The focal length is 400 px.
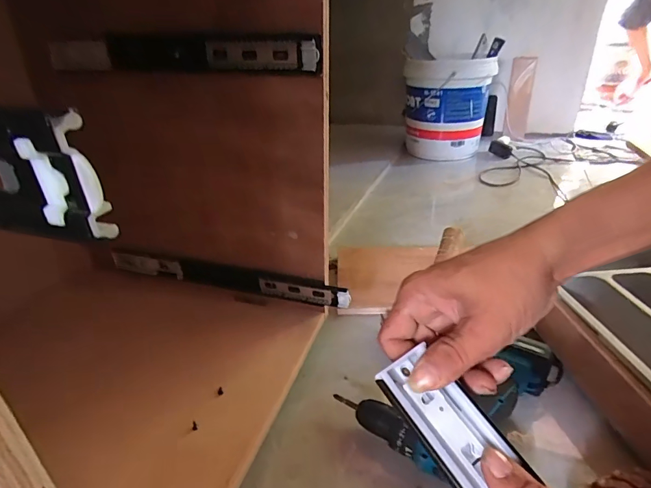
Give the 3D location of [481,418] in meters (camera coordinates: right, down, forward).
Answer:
(0.097, 0.109, 0.248)

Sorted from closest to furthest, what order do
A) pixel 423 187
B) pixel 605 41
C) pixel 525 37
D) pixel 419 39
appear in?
1. pixel 423 187
2. pixel 525 37
3. pixel 419 39
4. pixel 605 41

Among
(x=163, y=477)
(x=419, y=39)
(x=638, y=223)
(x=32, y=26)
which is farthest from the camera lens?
(x=419, y=39)

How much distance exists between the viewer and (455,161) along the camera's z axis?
4.581 feet

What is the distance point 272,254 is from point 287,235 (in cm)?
4.8

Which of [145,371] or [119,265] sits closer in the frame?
[145,371]

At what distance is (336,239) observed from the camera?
93.5cm

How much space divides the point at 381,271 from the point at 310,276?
0.745 feet

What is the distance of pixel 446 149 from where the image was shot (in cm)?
138.6

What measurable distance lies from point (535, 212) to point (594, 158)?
1.423 feet

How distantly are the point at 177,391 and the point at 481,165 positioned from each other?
4.138ft

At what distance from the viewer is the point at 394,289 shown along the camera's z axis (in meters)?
0.737

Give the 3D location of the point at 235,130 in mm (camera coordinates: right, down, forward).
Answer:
(-122, -154, 542)

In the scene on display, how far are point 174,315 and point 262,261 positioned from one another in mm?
162

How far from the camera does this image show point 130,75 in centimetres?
52.0

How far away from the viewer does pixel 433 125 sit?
1359 mm

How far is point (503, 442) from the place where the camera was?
23.8 cm

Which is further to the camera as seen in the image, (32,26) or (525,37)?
(525,37)

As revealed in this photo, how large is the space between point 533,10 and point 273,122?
1.340 m

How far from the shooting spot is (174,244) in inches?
28.33

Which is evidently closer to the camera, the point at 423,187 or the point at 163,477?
the point at 163,477

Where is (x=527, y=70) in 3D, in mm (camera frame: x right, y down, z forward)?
(740, -637, 1465)

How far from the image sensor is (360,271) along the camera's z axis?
794 mm
